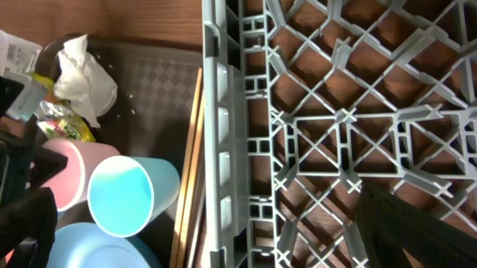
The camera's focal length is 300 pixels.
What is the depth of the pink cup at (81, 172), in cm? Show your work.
Physical span ~ 6.2 cm
Edges: (81, 141), (81, 201)
Span in pixels = 201 - 141 = 60 px
Depth = focal length * physical span / span in pixels = 300 * 6.2 / 60 = 31.0 cm
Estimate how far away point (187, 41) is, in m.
0.374
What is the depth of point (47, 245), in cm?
9.0
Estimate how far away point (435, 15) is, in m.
0.273
